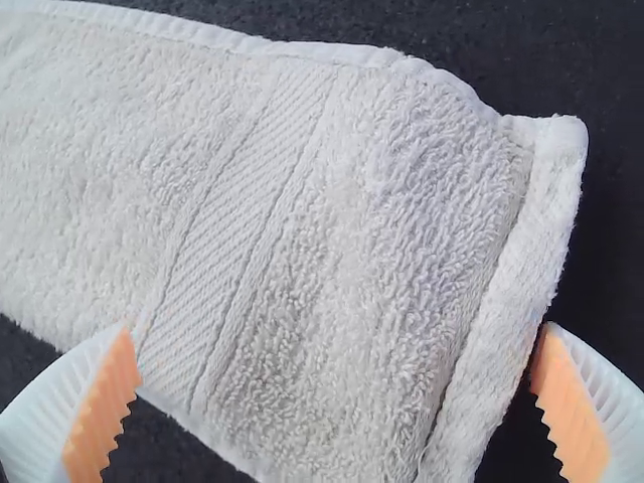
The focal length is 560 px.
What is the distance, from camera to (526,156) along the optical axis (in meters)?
0.121

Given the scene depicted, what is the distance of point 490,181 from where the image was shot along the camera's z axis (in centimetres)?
11.9

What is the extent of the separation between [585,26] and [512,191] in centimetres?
6.7

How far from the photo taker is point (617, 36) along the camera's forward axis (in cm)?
13.3

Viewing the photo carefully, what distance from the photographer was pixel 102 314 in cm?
14.4

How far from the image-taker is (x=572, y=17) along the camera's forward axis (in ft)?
0.449

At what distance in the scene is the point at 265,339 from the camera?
0.130 m

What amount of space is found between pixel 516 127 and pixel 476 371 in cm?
5.8

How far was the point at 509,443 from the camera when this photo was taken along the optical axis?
0.129 metres

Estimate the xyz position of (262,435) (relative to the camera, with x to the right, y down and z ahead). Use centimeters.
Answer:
(-1.6, 4.4, 12.9)

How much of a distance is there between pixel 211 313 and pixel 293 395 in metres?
0.028

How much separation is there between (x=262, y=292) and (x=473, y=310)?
0.049m

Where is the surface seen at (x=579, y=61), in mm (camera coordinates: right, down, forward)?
(72, -55, 135)

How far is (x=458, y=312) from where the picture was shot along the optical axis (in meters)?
0.115

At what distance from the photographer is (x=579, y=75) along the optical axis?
134 millimetres

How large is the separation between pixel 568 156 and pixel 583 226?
0.026 m

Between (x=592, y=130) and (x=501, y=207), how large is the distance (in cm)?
4.4

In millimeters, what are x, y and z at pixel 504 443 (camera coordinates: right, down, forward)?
(45, 49, 129)
